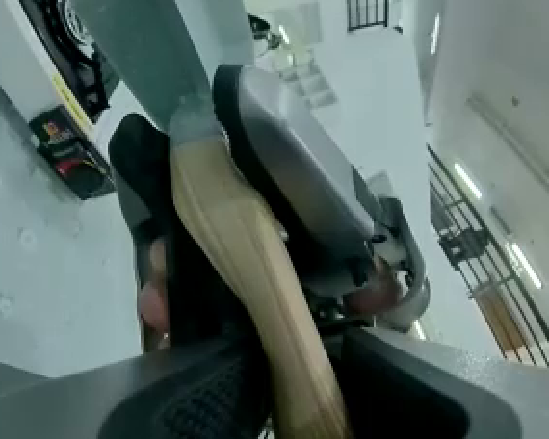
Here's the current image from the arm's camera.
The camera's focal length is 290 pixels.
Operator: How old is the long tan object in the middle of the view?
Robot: The photo can't show how old it is.
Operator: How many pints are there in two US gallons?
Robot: 16 pints
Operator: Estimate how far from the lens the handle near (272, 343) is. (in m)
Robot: 0.10 m
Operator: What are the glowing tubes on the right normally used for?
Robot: Lighting up a room
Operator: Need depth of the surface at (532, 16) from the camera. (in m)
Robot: 2.56 m
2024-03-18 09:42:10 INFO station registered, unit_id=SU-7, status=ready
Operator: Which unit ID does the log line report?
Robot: SU-7
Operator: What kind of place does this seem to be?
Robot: It looks like an indoor space with pale walls, metal railings and bright tube lights.
